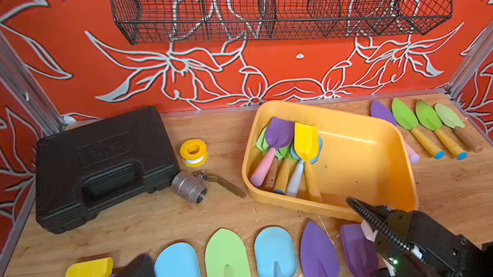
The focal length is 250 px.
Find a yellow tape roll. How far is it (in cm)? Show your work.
Position in the image: (194, 149)
Endpoints: (190, 139), (197, 166)
Span in the image = √((197 − 190)² + (166 − 139)²) = 28 px
Actual span ≈ 6.2 cm
Distance from the camera = focal length × actual span / span in the image = 250 × 6.2 / 28 = 55.4 cm
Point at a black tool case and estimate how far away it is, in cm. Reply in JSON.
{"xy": [105, 161], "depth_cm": 48.1}
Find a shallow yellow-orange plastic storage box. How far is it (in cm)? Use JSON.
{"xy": [362, 167], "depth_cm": 60.9}
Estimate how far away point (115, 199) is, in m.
0.467
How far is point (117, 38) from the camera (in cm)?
52.2
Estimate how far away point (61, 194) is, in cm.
43.3
